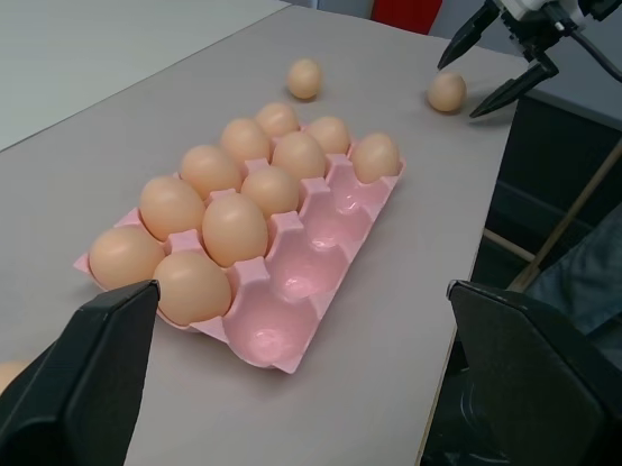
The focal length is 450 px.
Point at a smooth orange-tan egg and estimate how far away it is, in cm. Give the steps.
Position in the image: (197, 294)
Opposite edges: (182, 251), (200, 320)
Span in the image = sqrt((200 - 182)^2 + (320 - 251)^2) = 71 px
Actual span: about 3.7 cm
Depth = focal length * actual span / span in the image = 450 * 3.7 / 71 = 23.5 cm
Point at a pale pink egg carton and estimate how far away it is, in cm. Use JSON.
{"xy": [283, 291], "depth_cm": 26.7}
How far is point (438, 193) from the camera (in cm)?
37.2
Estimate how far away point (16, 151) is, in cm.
36.2
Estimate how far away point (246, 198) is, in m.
0.264
